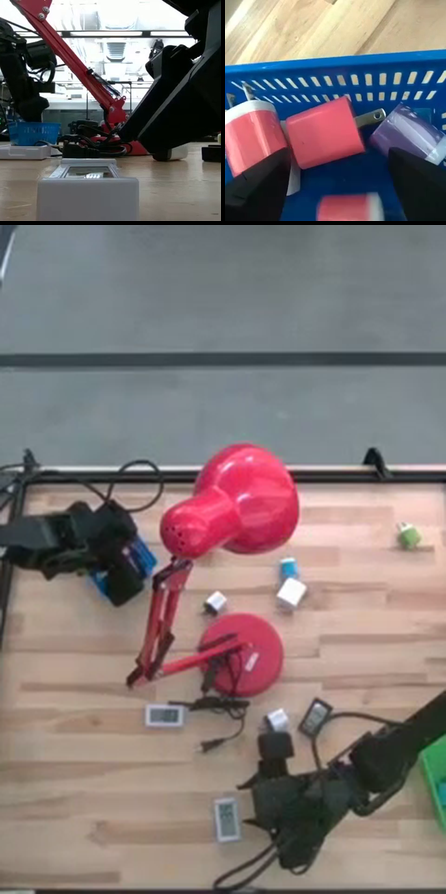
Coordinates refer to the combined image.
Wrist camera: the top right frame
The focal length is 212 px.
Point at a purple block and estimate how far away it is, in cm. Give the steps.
Pixel: (411, 135)
Opposite edges: (383, 121), (440, 163)
Size in pixels = sqrt((440 - 383)**2 + (163 - 121)**2) = 71 px
Real size ~ 3.5 cm
Distance from the camera = focal length * real size / size in pixels = 212 * 3.5 / 71 = 10.5 cm
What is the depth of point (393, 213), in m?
0.133
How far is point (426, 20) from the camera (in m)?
0.142
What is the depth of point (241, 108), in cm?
11.0
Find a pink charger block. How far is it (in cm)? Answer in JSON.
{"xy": [323, 131], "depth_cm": 11.6}
